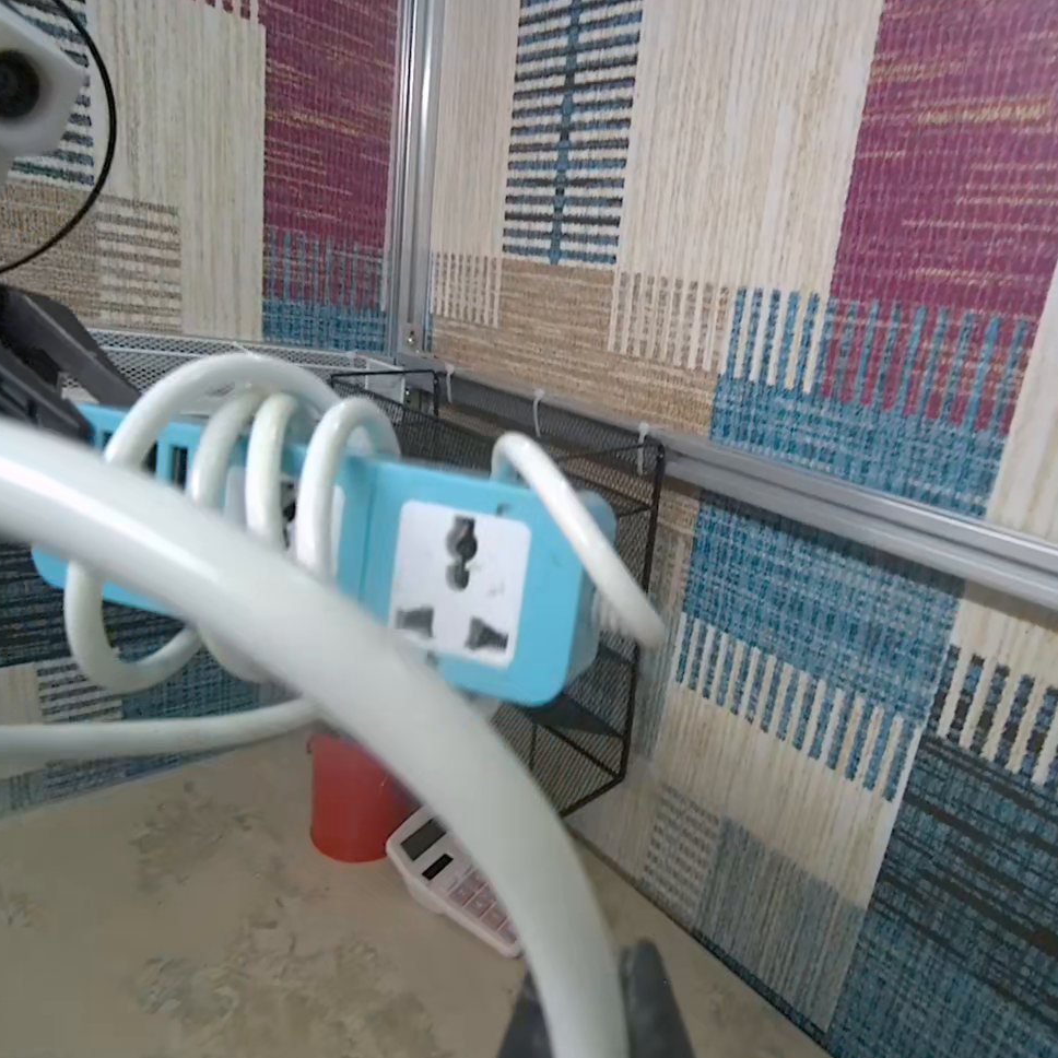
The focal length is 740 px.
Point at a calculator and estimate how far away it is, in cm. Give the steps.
Position in the image: (431, 860)
Edges: (400, 825), (506, 956)
Size in the image = sqrt((506 - 400)^2 + (956 - 825)^2) = 169 px
Real size ≈ 14.1 cm
Distance = focal length * real size / size in the image = 740 * 14.1 / 169 = 61.7 cm
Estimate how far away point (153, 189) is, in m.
0.65
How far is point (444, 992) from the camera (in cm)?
55.7
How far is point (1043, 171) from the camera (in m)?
0.41
